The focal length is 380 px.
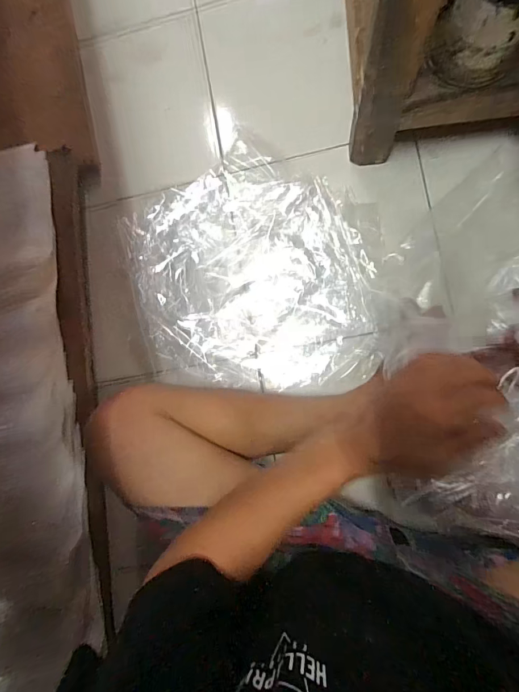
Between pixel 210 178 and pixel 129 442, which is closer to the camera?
pixel 129 442

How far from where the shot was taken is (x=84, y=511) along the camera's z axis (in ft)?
1.873

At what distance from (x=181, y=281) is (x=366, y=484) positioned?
41.5cm

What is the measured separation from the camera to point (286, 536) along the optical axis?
1.385ft

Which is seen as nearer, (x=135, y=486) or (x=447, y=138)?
(x=135, y=486)

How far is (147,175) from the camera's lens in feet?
2.164

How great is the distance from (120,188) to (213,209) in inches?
6.92

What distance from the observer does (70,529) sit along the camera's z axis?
0.555 meters

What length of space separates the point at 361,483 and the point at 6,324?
572 millimetres

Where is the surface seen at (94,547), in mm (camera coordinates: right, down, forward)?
(-252, 309, 575)

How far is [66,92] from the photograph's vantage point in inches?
24.75

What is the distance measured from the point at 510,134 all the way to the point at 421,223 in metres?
0.162

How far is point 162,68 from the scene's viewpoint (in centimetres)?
63.3

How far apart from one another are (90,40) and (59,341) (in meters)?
0.517

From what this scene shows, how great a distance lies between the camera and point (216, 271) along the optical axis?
59.1 centimetres

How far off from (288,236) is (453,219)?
0.784ft

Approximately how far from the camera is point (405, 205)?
56.7cm

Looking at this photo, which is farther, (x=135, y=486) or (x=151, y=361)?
(x=151, y=361)

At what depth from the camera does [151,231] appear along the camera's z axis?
59.6cm

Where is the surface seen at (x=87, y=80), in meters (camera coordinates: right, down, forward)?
(-0.292, -0.449, 0.636)

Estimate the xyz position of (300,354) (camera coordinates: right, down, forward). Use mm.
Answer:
(63, 14, 577)
